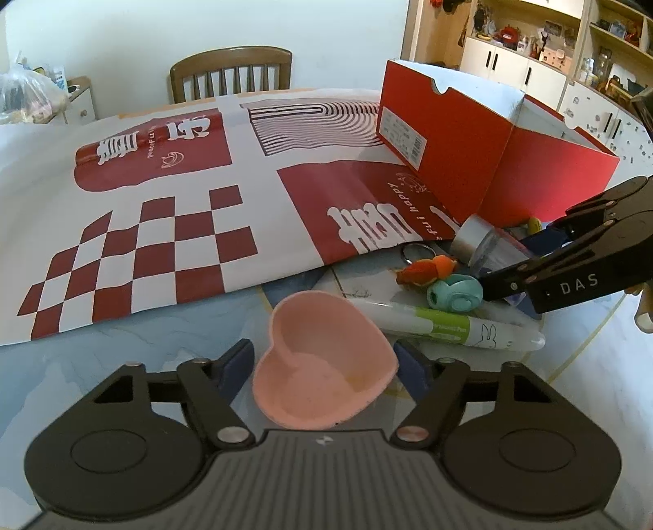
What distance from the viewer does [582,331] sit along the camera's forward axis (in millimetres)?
187

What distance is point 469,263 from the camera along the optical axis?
0.673 ft

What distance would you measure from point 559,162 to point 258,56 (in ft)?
3.547

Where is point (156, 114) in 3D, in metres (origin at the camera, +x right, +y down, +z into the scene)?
(-0.286, -0.269, 0.416)

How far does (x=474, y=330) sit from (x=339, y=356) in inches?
3.36

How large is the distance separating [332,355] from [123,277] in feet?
0.518

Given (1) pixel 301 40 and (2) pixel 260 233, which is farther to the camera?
(1) pixel 301 40

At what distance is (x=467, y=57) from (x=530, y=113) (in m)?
2.310

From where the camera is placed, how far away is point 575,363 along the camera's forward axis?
16.6 cm

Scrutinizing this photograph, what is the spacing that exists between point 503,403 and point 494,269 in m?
0.154

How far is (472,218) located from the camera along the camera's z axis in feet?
0.680

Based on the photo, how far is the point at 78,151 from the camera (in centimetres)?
29.7

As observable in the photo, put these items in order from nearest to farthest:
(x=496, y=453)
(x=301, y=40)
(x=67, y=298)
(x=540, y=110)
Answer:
(x=496, y=453), (x=67, y=298), (x=540, y=110), (x=301, y=40)

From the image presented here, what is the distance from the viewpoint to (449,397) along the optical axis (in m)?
0.072

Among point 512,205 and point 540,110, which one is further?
point 540,110

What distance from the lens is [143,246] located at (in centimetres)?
21.0

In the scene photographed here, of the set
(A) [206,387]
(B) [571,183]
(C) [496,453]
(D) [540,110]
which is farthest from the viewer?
(D) [540,110]

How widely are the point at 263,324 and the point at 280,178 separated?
155 mm

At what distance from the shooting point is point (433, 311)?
0.171 m

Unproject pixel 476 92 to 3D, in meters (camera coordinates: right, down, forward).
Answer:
(0.231, -0.270, 0.361)

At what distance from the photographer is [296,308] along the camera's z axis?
6.06 inches

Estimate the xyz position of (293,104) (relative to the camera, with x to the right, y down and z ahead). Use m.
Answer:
(-0.044, -0.241, 0.394)

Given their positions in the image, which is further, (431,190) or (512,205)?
(431,190)
